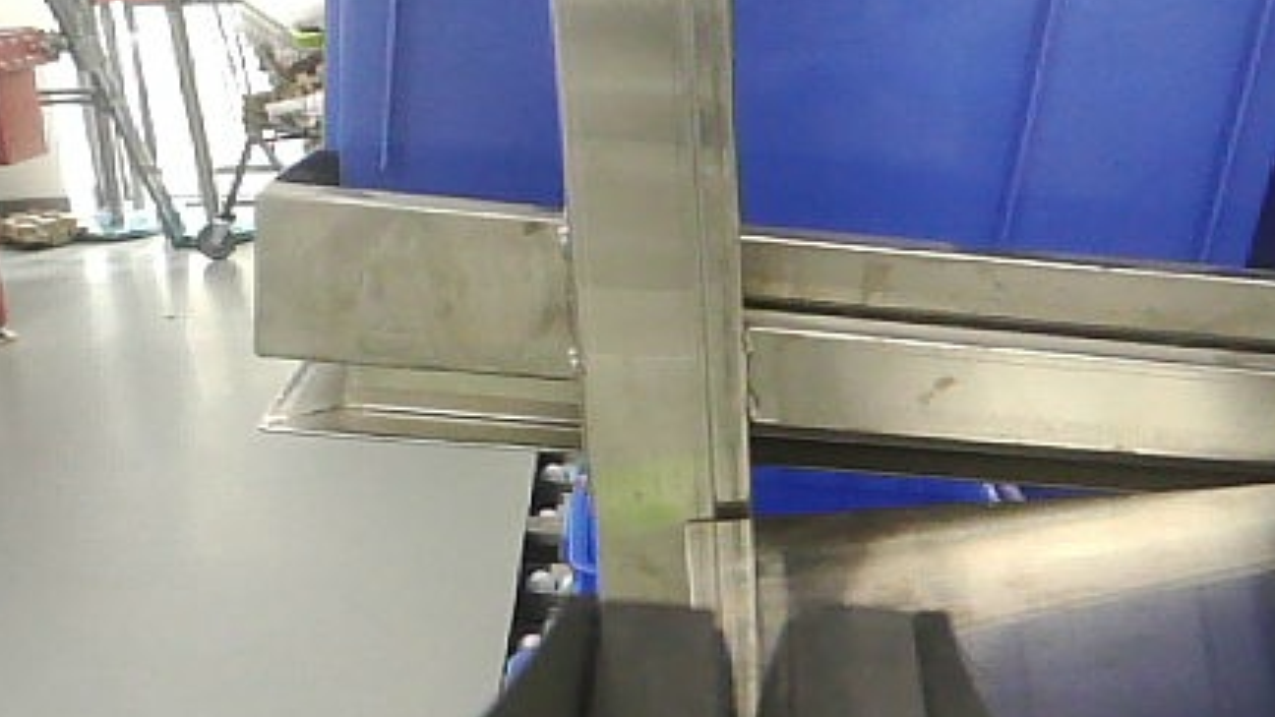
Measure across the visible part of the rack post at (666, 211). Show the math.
True size ~ 6.0 cm
Edge pixels: (567, 218), (734, 207)
Apparent size = sqrt((734 - 567)**2 + (218 - 207)**2) = 167 px
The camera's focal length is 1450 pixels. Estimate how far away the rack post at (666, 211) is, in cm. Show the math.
Distance from the camera = focal length * true size / apparent size = 1450 * 6.0 / 167 = 52.1 cm
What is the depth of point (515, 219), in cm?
56.0
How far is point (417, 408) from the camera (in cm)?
59.3
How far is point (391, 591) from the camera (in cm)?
196.9
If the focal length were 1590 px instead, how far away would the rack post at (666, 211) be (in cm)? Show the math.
Distance from the camera = focal length * true size / apparent size = 1590 * 6.0 / 167 = 57.1 cm
